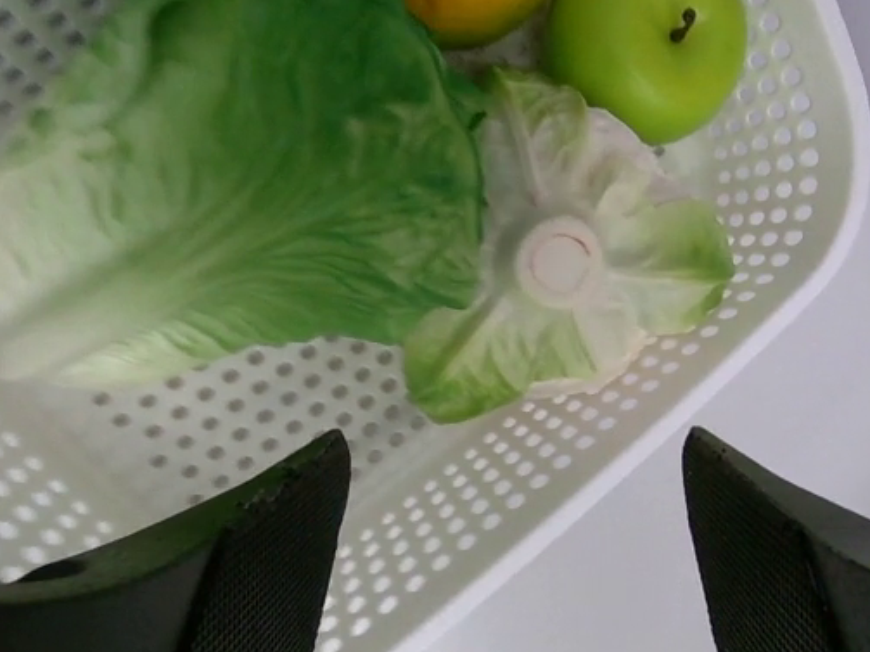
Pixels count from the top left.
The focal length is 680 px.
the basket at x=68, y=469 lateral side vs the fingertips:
left
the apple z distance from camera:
251 millimeters
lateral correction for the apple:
51 millimeters right
